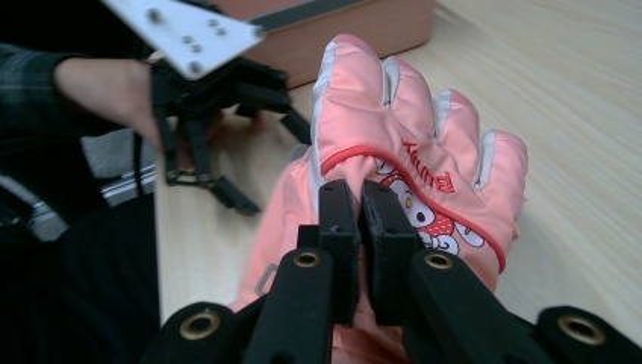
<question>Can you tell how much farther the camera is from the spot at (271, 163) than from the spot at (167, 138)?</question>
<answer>By about 0.064 m.</answer>
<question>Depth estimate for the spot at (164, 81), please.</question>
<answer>Maybe 0.242 m.</answer>
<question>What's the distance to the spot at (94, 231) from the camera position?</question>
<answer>Its depth is about 0.361 m.</answer>
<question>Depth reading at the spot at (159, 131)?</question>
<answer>It's 0.238 m away.</answer>
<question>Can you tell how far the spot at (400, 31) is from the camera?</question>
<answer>Somewhere near 0.356 m.</answer>
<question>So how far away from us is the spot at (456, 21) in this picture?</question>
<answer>0.400 m.</answer>
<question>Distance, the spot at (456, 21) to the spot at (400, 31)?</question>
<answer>roughly 0.096 m</answer>
